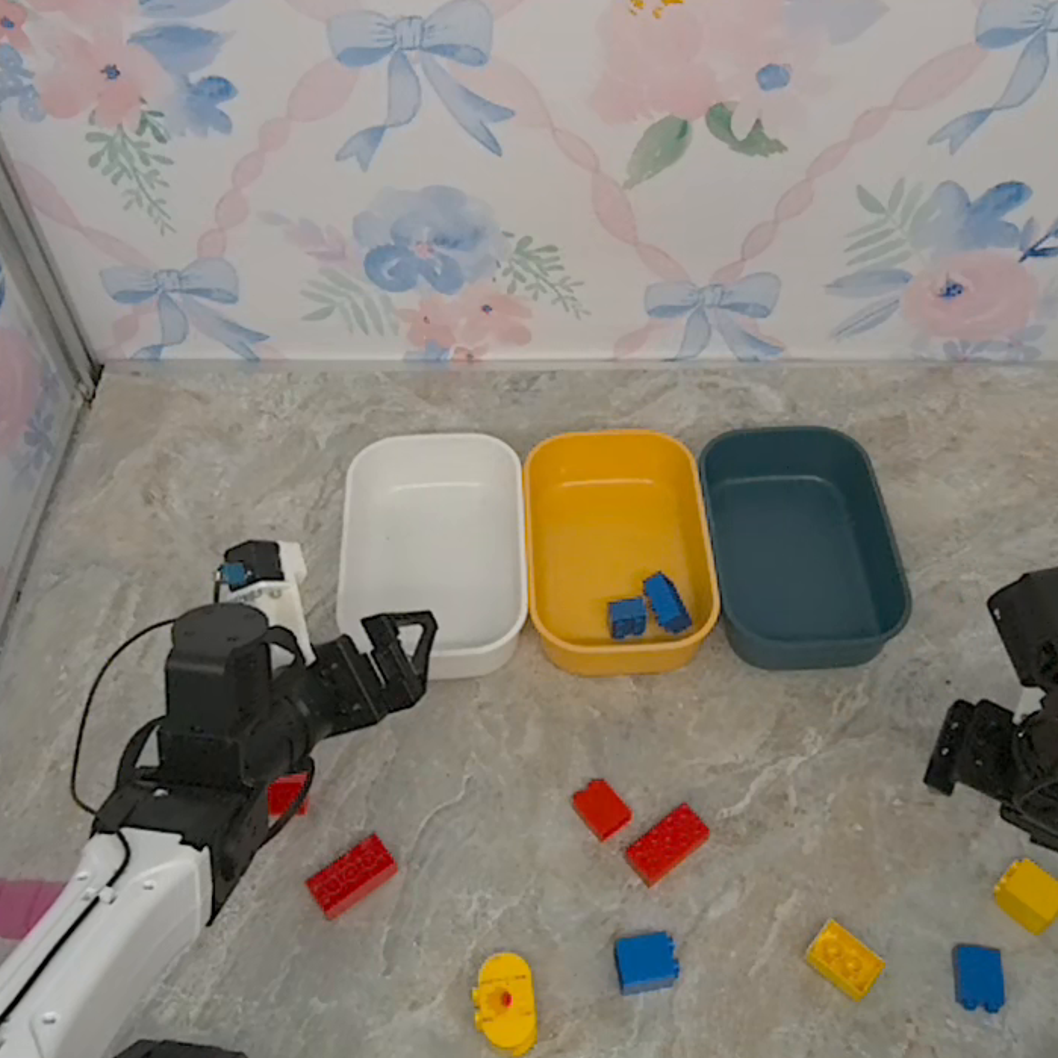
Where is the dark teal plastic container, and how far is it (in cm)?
(810, 563), 106.6 cm
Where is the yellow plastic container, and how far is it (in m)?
(619, 556), 1.060 m
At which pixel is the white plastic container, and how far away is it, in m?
(412, 504), 1.142 m
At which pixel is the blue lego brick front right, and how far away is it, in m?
(978, 967), 0.842 m
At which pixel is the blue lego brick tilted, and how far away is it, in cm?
(669, 610), 100.2 cm
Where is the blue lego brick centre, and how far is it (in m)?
(645, 961), 0.843 m
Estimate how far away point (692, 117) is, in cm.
104.4
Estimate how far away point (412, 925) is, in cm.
86.3
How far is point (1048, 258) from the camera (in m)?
1.16
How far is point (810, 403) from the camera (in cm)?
120.5
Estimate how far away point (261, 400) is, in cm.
120.6
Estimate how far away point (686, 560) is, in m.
1.07
